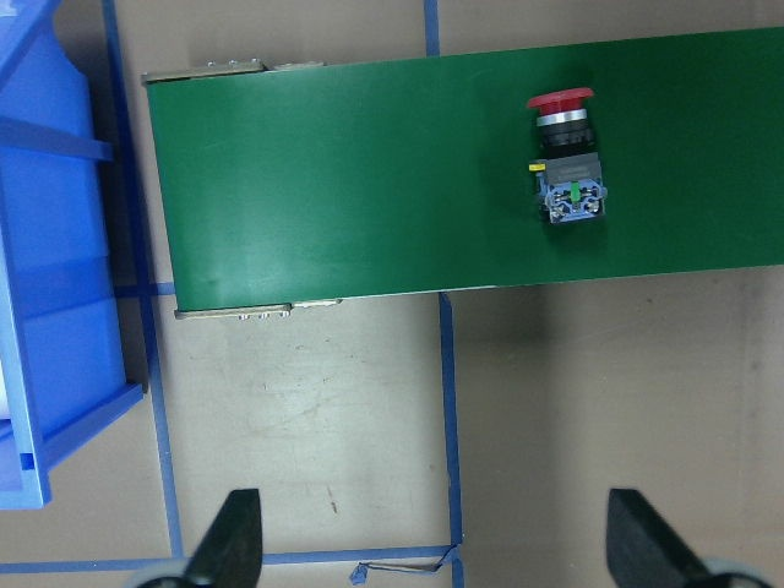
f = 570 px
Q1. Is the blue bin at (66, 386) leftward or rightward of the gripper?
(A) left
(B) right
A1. (A) left

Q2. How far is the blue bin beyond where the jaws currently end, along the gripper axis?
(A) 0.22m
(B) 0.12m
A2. (A) 0.22m

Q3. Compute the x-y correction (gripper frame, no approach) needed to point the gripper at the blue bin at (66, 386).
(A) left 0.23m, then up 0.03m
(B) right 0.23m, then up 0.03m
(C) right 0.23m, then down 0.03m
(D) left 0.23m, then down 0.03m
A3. (D) left 0.23m, then down 0.03m

